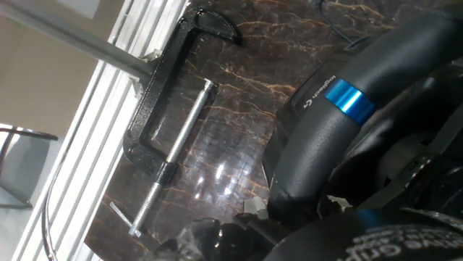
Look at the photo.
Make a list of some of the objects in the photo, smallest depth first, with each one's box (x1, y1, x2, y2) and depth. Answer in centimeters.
- grey metal pole: [0, 0, 153, 80]; 40.9 cm
- black C-clamp: [123, 8, 242, 175]; 56.6 cm

